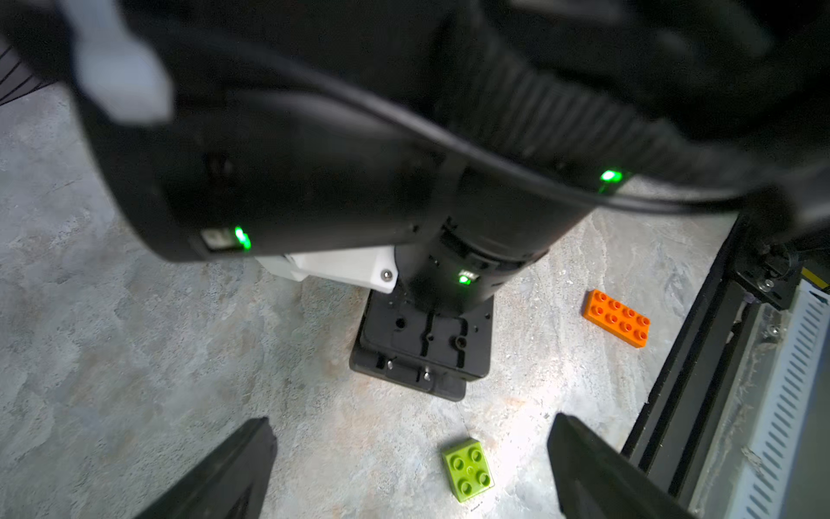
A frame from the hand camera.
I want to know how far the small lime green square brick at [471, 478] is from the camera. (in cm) That's 23.9 cm.
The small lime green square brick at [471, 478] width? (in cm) The small lime green square brick at [471, 478]: about 3.4 cm.
